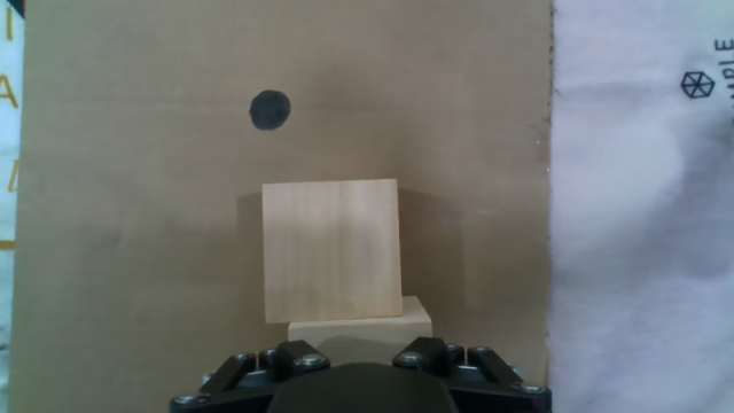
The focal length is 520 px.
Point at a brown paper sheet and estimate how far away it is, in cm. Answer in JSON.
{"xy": [411, 76], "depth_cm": 28.9}
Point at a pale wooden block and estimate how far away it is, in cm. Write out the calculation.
Location: (329, 219)
Edges: (328, 183), (334, 318)
Size in the image = √((334 - 328)² + (318 - 183)²) = 135 px
Physical size ≈ 5.0 cm
Depth = focal length · physical size / size in the image = 520 · 5.0 / 135 = 19.3 cm
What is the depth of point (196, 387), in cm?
27.9
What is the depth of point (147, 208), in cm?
28.1
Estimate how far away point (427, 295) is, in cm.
28.7
